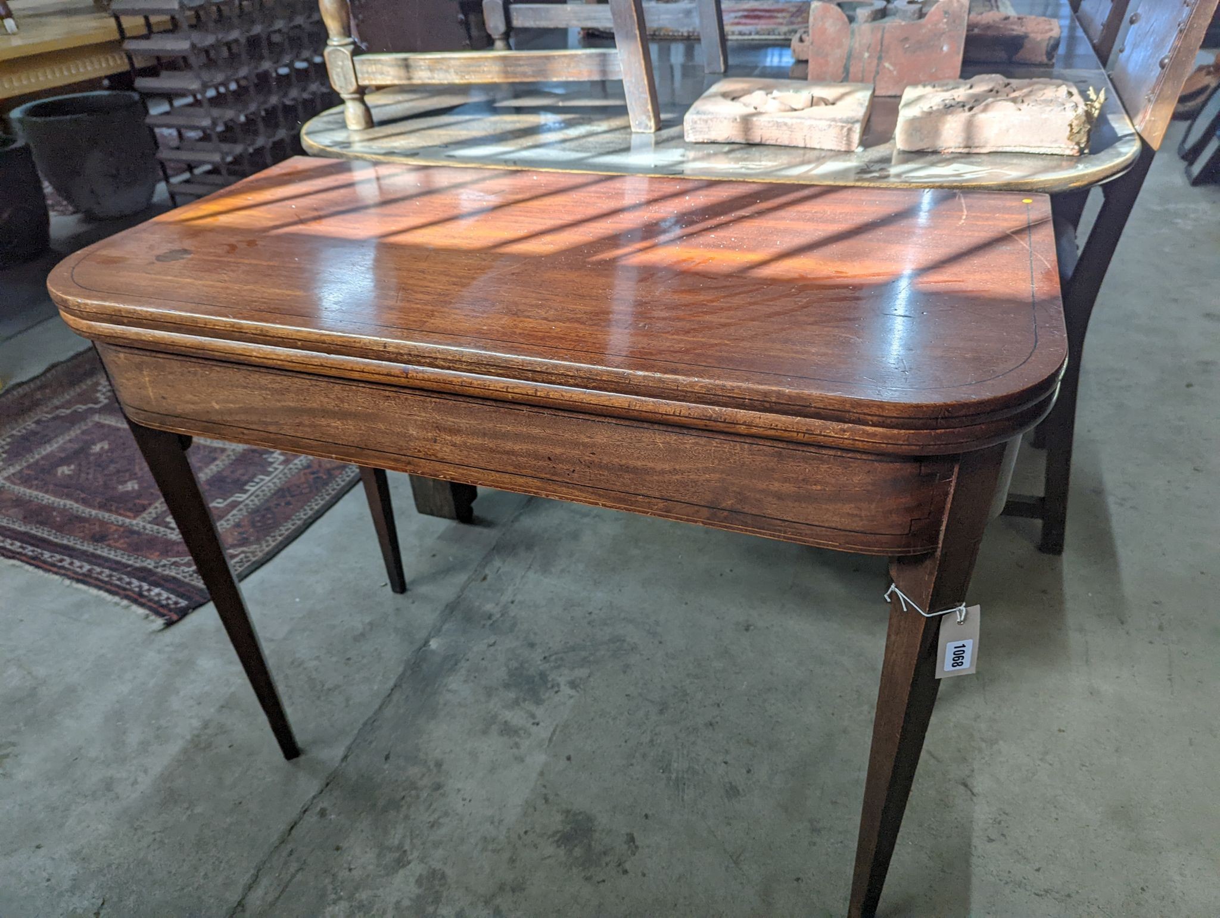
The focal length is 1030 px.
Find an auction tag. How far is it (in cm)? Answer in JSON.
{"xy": [958, 645], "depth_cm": 97.1}
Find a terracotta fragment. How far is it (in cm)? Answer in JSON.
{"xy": [992, 117], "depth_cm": 134.0}
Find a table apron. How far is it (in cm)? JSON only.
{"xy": [549, 453], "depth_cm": 94.1}
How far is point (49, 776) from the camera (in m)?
1.478
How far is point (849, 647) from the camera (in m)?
1.648
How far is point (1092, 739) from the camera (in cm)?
146.5
